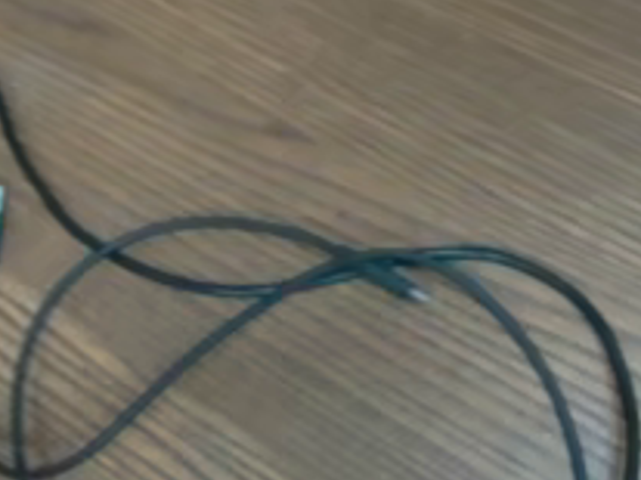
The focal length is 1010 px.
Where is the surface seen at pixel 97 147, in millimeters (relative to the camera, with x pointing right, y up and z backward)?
(-100, 42, -449)

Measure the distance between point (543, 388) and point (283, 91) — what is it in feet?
0.558

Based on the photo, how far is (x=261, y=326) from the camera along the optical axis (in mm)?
411

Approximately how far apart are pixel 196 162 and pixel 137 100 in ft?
0.143

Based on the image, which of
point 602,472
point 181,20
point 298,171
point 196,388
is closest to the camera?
point 602,472

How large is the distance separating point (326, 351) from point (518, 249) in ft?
0.287

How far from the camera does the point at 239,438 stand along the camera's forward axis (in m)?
0.396

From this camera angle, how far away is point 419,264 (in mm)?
411

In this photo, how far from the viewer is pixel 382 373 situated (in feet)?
1.306

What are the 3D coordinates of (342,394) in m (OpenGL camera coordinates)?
(0.008, -0.061, -0.397)

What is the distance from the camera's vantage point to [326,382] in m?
0.399

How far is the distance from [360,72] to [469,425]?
16.1 cm

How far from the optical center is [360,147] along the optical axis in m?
0.433

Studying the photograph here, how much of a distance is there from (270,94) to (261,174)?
39 millimetres

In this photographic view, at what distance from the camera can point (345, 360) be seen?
0.401 meters

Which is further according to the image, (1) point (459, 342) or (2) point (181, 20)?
(2) point (181, 20)

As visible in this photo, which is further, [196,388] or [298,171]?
[298,171]

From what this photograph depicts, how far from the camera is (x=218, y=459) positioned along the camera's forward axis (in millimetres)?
394

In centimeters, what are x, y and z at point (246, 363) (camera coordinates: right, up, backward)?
(-3.0, -5.0, -40.6)

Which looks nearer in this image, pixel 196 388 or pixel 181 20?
pixel 196 388

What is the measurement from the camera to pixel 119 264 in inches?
16.84

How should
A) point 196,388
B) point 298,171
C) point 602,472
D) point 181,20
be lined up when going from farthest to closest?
point 181,20
point 298,171
point 196,388
point 602,472

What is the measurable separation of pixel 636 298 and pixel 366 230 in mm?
110
